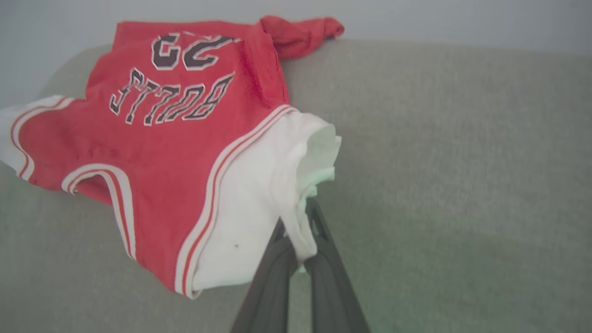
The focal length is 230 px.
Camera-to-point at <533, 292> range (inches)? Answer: 5.0
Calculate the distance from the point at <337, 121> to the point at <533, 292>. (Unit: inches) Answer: 6.7
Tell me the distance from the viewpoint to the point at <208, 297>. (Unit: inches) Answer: 7.4
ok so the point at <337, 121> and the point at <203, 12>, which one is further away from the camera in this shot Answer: point at <203, 12>
